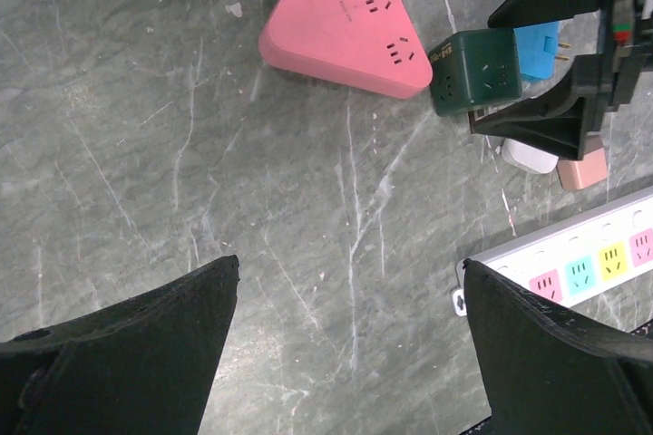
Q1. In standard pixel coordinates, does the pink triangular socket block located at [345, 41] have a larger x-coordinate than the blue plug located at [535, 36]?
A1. no

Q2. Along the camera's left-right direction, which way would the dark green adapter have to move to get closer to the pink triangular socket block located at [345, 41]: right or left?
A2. left

